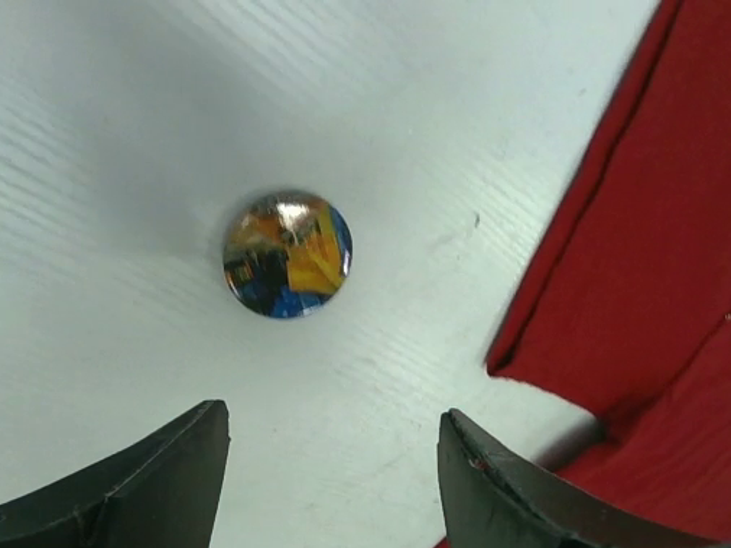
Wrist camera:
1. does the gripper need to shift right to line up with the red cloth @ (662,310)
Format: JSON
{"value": true}
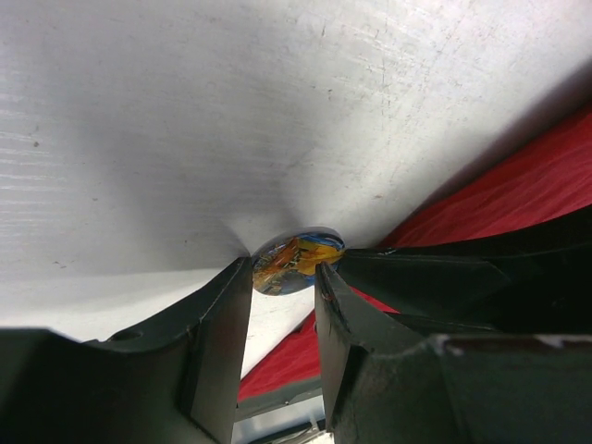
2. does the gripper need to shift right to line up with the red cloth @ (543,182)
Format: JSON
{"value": true}
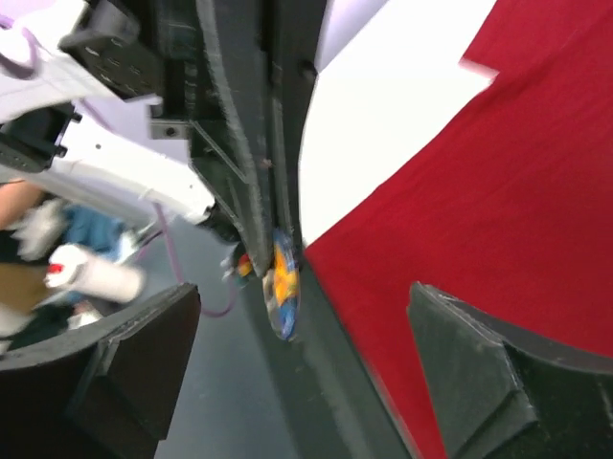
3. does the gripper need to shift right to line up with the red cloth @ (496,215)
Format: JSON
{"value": true}
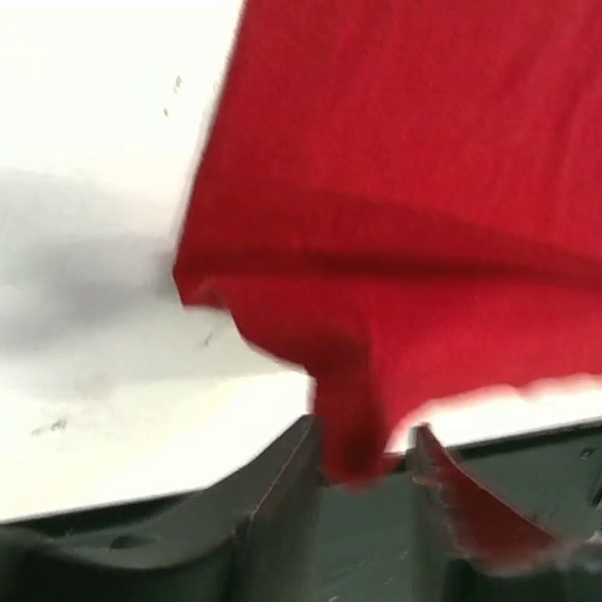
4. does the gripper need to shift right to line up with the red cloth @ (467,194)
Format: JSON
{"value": true}
